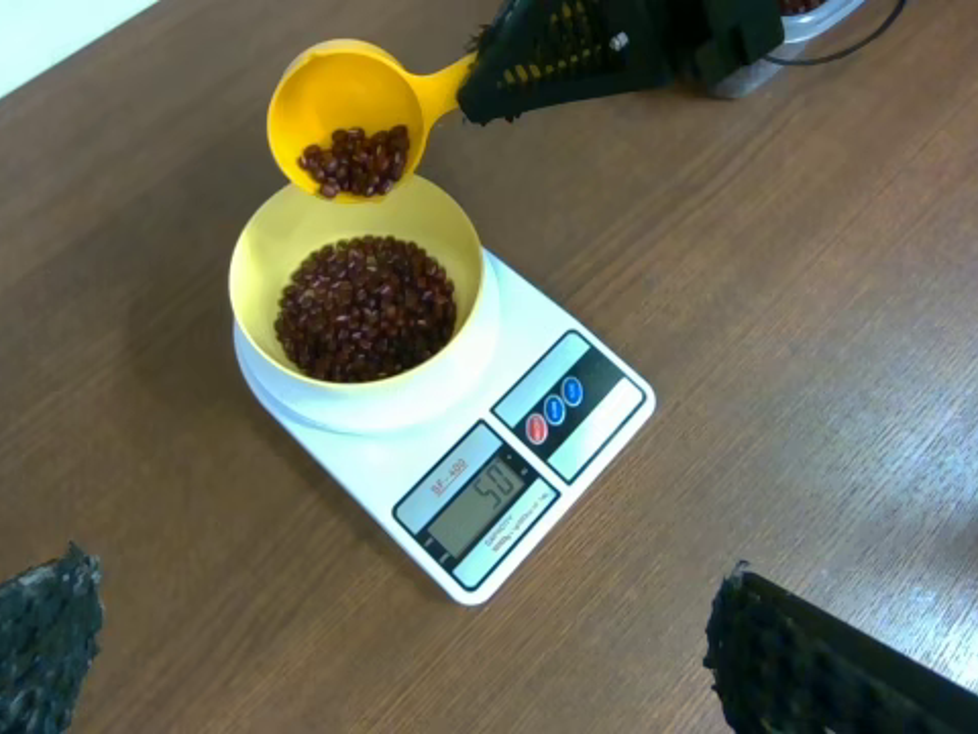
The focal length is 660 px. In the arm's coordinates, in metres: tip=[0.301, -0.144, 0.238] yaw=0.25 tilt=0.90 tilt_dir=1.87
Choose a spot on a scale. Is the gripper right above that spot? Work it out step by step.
Scale: pixel (579, 388)
Spot straight below the gripper: (441, 657)
Error right in the picture ≈ 0.075 m
Error up in the picture ≈ 0.132 m
Picture right, in the arm's axes = (cos(yaw), sin(yaw)) = (cos(0.25), sin(0.25)) = (0.969, 0.247)
Picture up, in the arm's axes = (-sin(yaw), cos(yaw)) = (-0.247, 0.969)
Move = error right · picture right + error up · picture up = 0.075 · (0.969, 0.247) + 0.132 · (-0.247, 0.969) = (0.040, 0.146) m
Target = tip + move = (0.301, -0.144) + (0.040, 0.146) = (0.341, 0.002) m
Length of the move = √(0.040² + 0.146²) = 0.151 m
Lined up (within 0.02 m)? 0.151 ≥ 0.02, so no
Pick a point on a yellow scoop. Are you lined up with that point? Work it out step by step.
Yellow scoop: pixel (322, 92)
Spot straight below the gripper: (441, 657)
Error right in the picture ≈ -0.043 m
Error up in the picture ≈ 0.206 m
Picture right, in the arm's axes = (cos(yaw), sin(yaw)) = (cos(0.25), sin(0.25)) = (0.969, 0.247)
Picture up, in the arm's axes = (-sin(yaw), cos(yaw)) = (-0.247, 0.969)
Move = error right · picture right + error up · picture up = -0.043 · (0.969, 0.247) + 0.206 · (-0.247, 0.969) = (-0.093, 0.189) m
Target = tip + move = (0.301, -0.144) + (-0.093, 0.189) = (0.208, 0.045) m
Length of the move = √((-0.093)² + 0.189²) = 0.211 m
Lined up (within 0.02 m)? 0.211 ≥ 0.02, so no
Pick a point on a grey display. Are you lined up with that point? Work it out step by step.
Grey display: pixel (473, 496)
Spot straight below the gripper: (441, 657)
Error right in the picture ≈ 0.017 m
Error up in the picture ≈ 0.074 m
Picture right, in the arm's axes = (cos(yaw), sin(yaw)) = (cos(0.25), sin(0.25)) = (0.969, 0.247)
Picture up, in the arm's axes = (-sin(yaw), cos(yaw)) = (-0.247, 0.969)
Move = error right · picture right + error up · picture up = 0.017 · (0.969, 0.247) + 0.074 · (-0.247, 0.969) = (-0.002, 0.076) m
Target = tip + move = (0.301, -0.144) + (-0.002, 0.076) = (0.299, -0.068) m
Length of the move = √((-0.002)² + 0.076²) = 0.076 m
Lined up (within 0.02 m)? 0.076 ≥ 0.02, so no
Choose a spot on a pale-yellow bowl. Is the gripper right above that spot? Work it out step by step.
Pale-yellow bowl: pixel (251, 286)
Spot straight below the gripper: (441, 657)
Error right in the picture ≈ -0.090 m
Error up in the picture ≈ 0.164 m
Picture right, in the arm's axes = (cos(yaw), sin(yaw)) = (cos(0.25), sin(0.25)) = (0.969, 0.247)
Picture up, in the arm's axes = (-sin(yaw), cos(yaw)) = (-0.247, 0.969)
Move = error right · picture right + error up · picture up = -0.090 · (0.969, 0.247) + 0.164 · (-0.247, 0.969) = (-0.128, 0.137) m
Target = tip + move = (0.301, -0.144) + (-0.128, 0.137) = (0.173, -0.007) m
Length of the move = √((-0.128)² + 0.137²) = 0.187 m
Lined up (within 0.02 m)? 0.187 ≥ 0.02, so no
